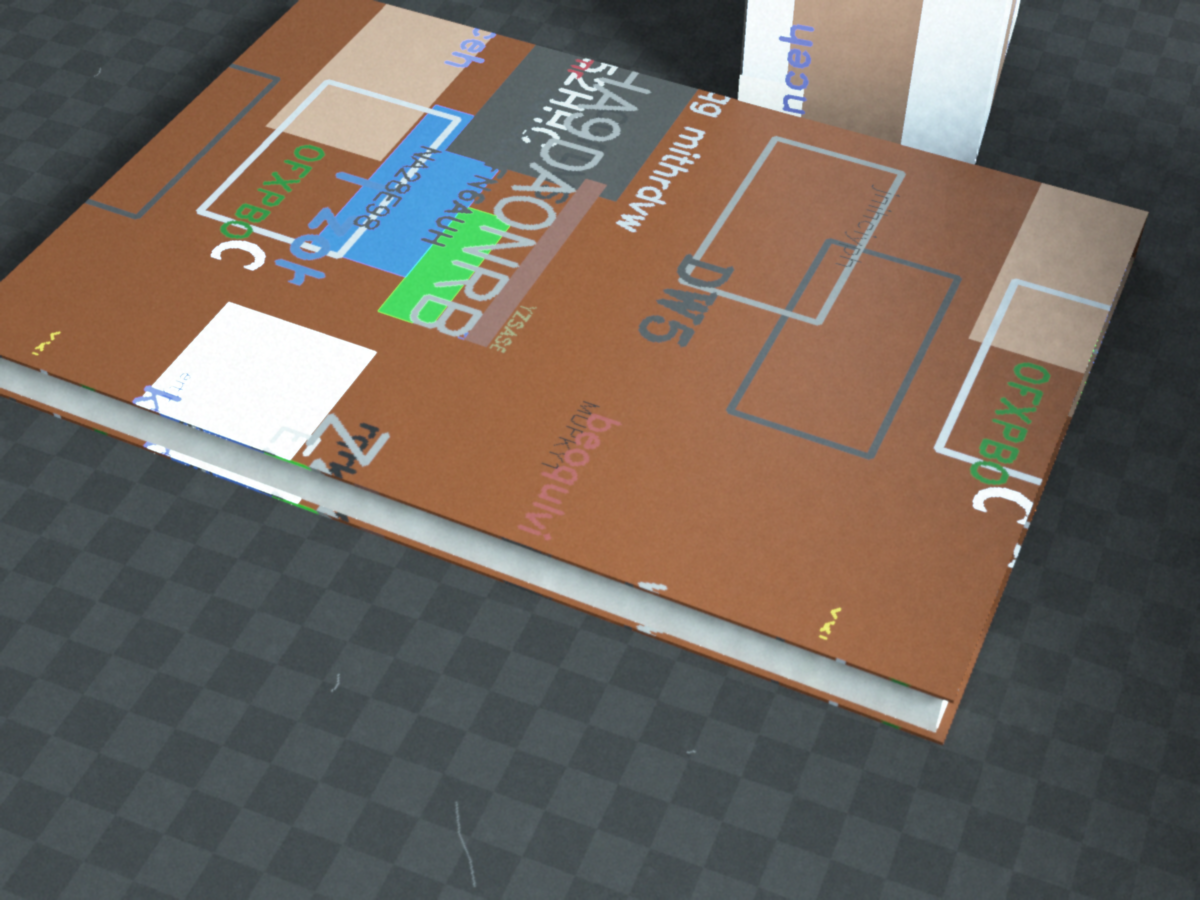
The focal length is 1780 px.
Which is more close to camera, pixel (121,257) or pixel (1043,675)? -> pixel (1043,675)
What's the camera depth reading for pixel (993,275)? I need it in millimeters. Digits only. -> 398
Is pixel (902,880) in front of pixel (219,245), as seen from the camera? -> Yes.
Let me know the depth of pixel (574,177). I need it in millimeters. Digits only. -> 421
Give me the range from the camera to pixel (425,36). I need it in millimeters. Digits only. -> 461
